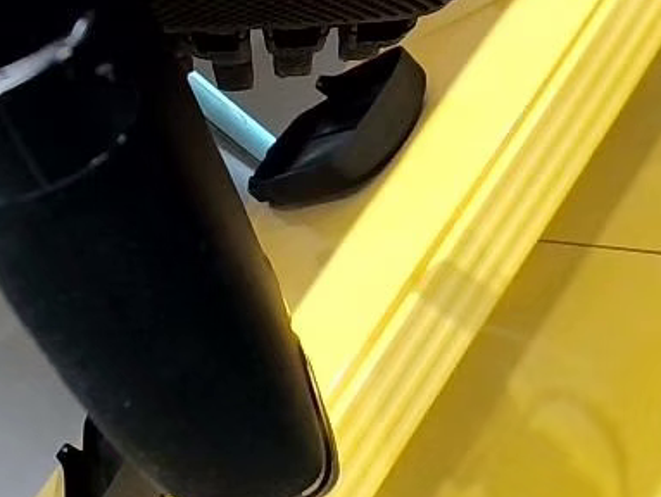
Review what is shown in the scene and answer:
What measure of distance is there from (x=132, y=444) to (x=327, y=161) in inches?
15.21

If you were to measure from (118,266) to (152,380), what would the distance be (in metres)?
0.02

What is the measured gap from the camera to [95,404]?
6.5 centimetres

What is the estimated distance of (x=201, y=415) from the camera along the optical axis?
0.222ft

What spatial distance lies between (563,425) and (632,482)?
0.280 feet

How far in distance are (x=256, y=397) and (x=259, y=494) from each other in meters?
0.02

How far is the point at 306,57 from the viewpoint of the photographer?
11.6cm

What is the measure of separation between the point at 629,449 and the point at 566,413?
0.230 ft

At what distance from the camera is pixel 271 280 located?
2.81 inches

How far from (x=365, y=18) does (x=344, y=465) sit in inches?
10.18

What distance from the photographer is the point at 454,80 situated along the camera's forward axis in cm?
46.2

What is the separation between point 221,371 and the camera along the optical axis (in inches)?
2.60

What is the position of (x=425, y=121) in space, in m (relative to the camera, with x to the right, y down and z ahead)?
(0.078, -0.108, 0.450)

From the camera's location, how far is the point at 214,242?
0.199 feet

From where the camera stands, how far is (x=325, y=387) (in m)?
0.31

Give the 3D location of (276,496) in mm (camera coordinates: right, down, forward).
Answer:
(-9, 38, 82)

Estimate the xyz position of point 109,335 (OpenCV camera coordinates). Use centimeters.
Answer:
(-2.6, 1.0, 5.9)

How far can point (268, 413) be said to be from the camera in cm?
7.3
